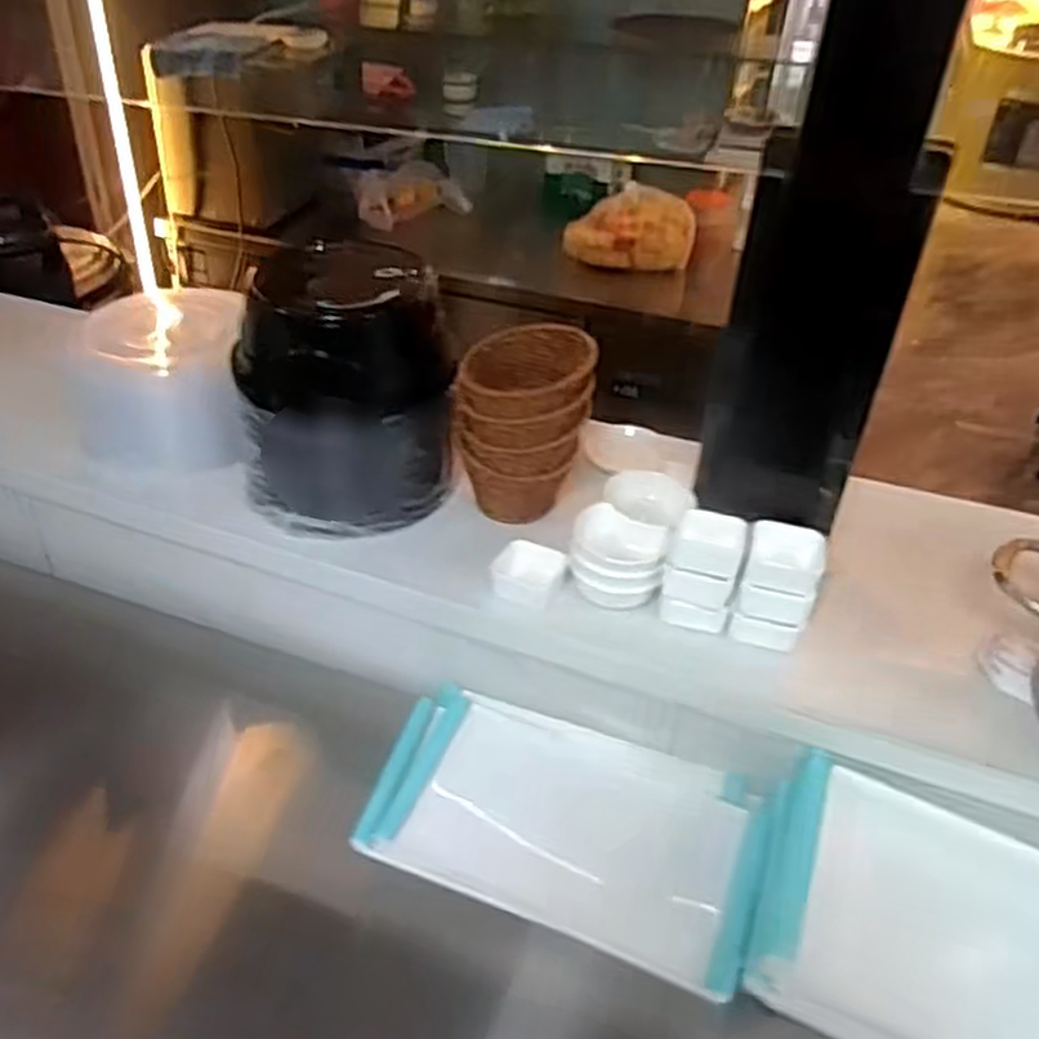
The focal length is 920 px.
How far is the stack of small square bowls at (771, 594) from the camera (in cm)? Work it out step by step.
Opposite edges: (794, 524), (765, 649)
Physical span ≈ 11.0 cm
Span in pixels = √((794 - 765)² + (649 - 524)²) = 128 px
Distance = focal length × physical span / span in pixels = 920 × 11.0 / 128 = 79.1 cm
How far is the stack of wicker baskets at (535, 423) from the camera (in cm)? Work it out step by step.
Opposite edges: (526, 324), (526, 524)
Physical span ≈ 20.3 cm
Span in pixels = 524 - 324 = 200 px
Distance = focal length × physical span / span in pixels = 920 × 20.3 / 200 = 93.4 cm
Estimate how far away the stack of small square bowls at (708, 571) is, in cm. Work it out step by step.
Opposite edges: (716, 512), (686, 629)
Physical span ≈ 10.8 cm
Span in pixels = √((716 - 686)² + (629 - 512)²) = 121 px
Distance = focal length × physical span / span in pixels = 920 × 10.8 / 121 = 82.1 cm
